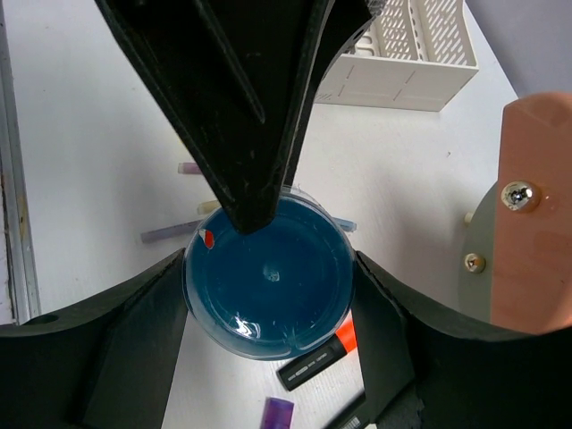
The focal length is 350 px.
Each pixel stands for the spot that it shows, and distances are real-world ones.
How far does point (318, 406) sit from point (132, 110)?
0.407 metres

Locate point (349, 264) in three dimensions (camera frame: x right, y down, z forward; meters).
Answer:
(0.023, 0.016, 0.126)

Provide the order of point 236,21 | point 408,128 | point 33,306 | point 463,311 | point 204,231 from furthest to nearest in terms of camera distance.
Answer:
point 408,128 > point 463,311 > point 33,306 > point 204,231 > point 236,21

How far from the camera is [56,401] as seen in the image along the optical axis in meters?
0.065

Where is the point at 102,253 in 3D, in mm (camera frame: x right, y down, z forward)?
(-199, 36, 376)

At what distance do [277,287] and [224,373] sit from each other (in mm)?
276

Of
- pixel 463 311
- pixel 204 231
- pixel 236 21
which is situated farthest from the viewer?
pixel 463 311

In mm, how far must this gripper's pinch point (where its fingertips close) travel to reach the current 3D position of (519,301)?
175

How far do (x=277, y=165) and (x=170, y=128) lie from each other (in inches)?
14.38

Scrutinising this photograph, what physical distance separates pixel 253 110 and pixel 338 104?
16.11 inches

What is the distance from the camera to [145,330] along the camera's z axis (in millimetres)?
100

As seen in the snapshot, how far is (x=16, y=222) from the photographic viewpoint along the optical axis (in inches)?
14.62

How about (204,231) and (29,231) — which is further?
(29,231)

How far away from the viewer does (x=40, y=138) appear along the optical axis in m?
0.404

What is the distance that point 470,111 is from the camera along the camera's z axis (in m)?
0.525

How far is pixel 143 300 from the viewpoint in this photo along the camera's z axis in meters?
0.099

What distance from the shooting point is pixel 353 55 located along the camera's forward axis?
405 mm

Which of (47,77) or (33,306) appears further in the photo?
(47,77)

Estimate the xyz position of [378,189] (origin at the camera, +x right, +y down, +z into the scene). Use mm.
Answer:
(120, -39, 456)

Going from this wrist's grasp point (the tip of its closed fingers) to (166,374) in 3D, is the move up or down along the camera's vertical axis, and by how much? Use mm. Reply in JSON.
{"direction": "down", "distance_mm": 37}

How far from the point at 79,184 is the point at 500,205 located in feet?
1.375

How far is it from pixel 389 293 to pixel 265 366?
0.304 m

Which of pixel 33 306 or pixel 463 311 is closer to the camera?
pixel 33 306

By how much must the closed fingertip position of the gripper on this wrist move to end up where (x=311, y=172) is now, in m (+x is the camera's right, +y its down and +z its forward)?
(0.038, -0.077, 0.298)

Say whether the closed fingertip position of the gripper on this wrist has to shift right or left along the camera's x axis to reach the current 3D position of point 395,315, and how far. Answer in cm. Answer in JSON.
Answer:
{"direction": "right", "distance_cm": 3.5}

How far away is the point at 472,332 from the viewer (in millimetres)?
67

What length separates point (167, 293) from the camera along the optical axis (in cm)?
11.9
